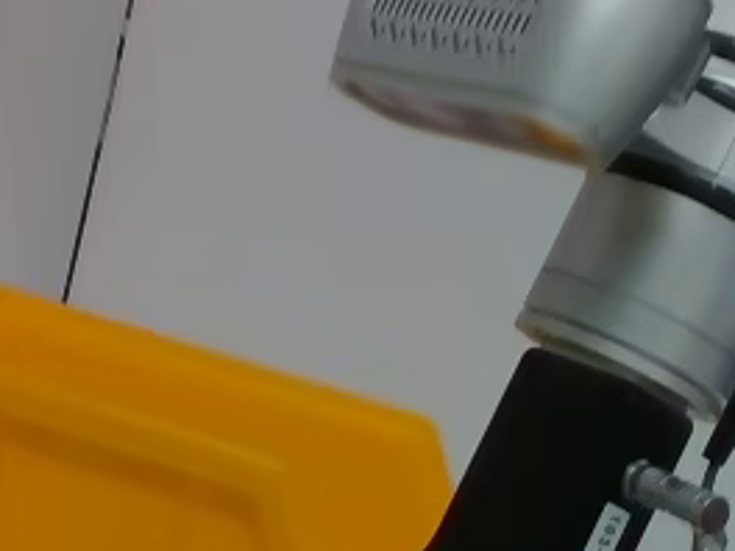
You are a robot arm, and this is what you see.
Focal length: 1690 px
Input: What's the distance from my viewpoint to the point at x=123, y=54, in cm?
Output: 92.9 cm
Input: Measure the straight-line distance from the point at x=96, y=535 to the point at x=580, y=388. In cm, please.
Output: 17.2 cm
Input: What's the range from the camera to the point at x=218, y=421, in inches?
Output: 24.1 in
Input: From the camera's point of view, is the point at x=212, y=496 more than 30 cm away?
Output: yes
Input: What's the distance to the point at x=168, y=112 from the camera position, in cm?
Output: 92.5 cm
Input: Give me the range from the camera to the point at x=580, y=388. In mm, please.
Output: 384 mm
